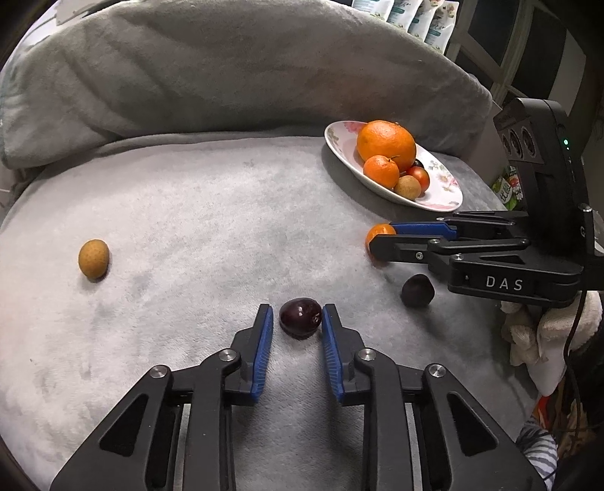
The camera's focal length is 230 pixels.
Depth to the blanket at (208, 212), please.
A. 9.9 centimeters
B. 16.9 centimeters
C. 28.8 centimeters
B
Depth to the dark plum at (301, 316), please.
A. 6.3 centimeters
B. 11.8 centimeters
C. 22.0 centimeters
B
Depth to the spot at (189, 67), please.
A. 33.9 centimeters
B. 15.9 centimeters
B
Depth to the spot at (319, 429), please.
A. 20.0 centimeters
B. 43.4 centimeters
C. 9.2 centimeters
C
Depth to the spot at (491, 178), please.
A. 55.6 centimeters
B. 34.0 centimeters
A
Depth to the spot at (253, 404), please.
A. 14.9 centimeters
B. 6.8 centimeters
B
